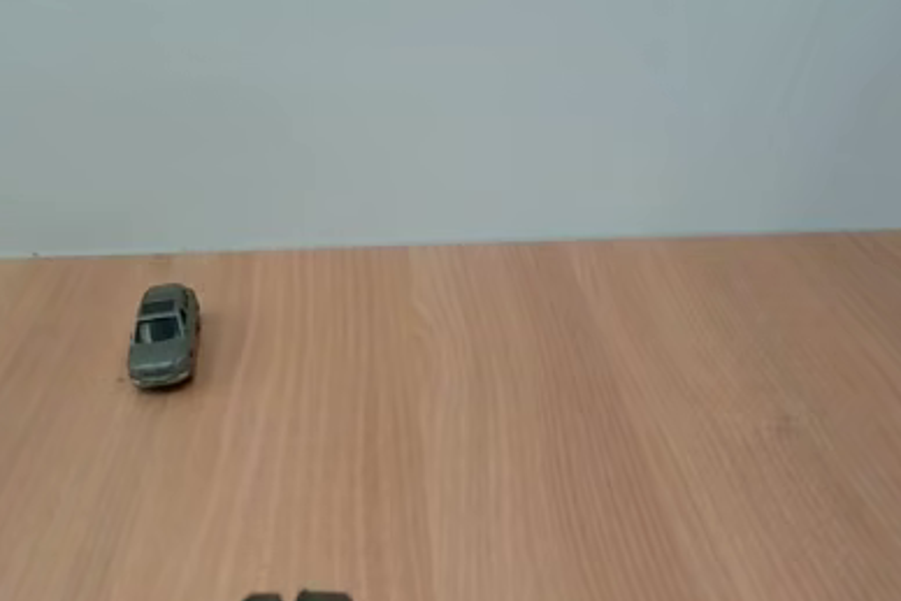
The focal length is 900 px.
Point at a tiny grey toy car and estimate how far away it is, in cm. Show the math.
Position in the image: (166, 330)
Opposite edges: (133, 335), (198, 335)
Apparent size = 198 - 133 = 65 px
True size ≈ 2.7 cm
Distance = focal length · true size / apparent size = 900 · 2.7 / 65 = 37.4 cm
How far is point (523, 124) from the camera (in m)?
0.450
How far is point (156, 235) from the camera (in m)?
0.482
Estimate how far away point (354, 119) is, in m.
0.447
